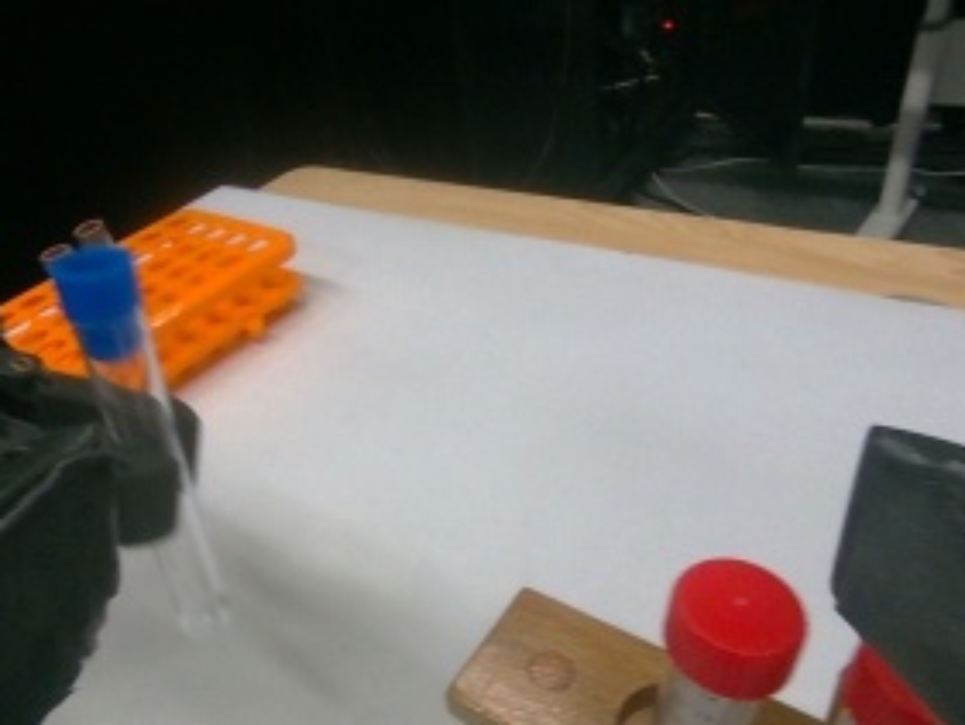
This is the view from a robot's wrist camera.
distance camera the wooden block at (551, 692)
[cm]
16.1 centimeters.
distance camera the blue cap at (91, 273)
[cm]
14.1 centimeters.
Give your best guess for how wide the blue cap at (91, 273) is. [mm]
14 millimeters.
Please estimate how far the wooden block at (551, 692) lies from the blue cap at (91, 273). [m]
0.128 meters.
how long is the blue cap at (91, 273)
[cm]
2.2 centimeters.
